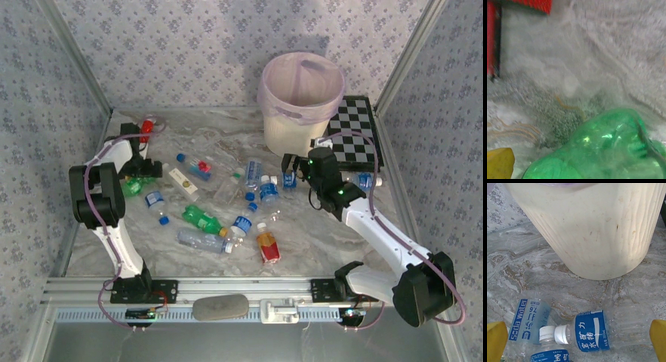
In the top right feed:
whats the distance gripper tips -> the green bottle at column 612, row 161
19 mm
